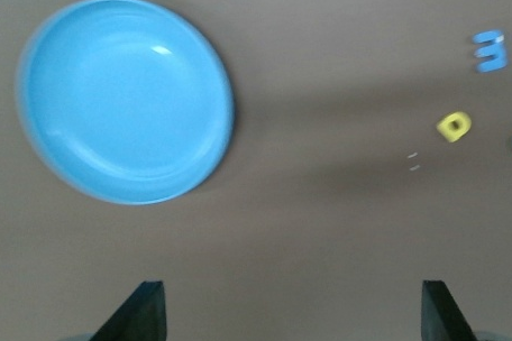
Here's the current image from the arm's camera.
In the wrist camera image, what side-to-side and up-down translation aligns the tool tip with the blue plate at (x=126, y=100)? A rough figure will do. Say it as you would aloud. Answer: Left: one hundred eighty-one millimetres / up: sixty-four millimetres.
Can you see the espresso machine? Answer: No.
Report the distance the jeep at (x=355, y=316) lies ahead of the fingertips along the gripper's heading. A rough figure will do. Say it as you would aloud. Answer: No jeep visible.
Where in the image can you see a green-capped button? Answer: Not visible.
